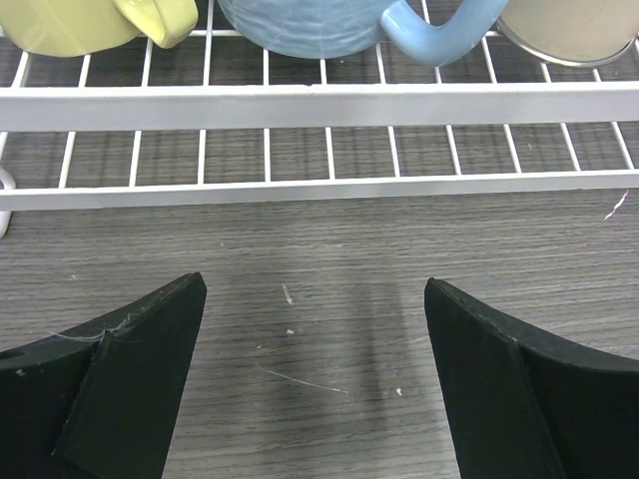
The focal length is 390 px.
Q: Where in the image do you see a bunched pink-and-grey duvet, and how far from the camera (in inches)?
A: not found
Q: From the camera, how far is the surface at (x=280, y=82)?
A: ~8.9 inches
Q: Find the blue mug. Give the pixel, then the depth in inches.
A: (x=310, y=25), 6.2 inches
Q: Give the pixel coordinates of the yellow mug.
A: (x=70, y=25)
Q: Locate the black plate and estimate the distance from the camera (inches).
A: not visible
